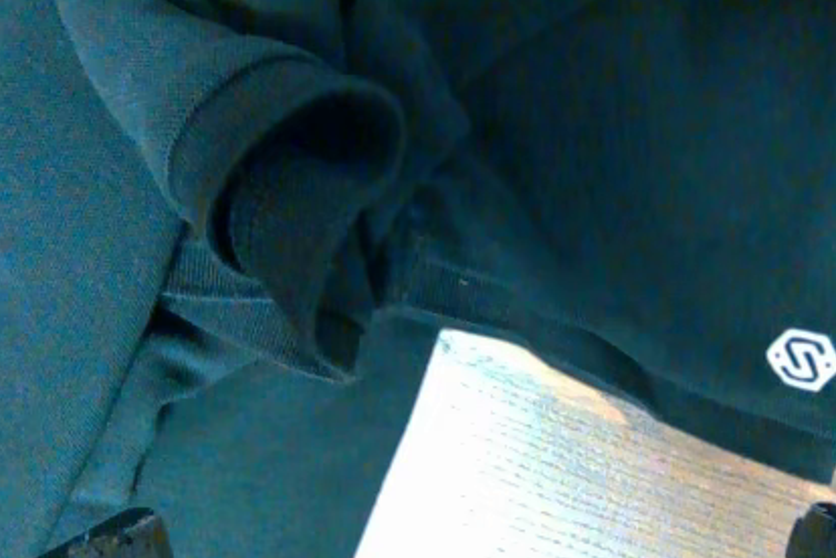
Measure how far the black garment located at (289, 154) and the logo located at (802, 350) are from each other. A rough figure will do.
148mm
will need to grip the logo located at (802, 350), how wide is it
A rough figure will do.
19mm
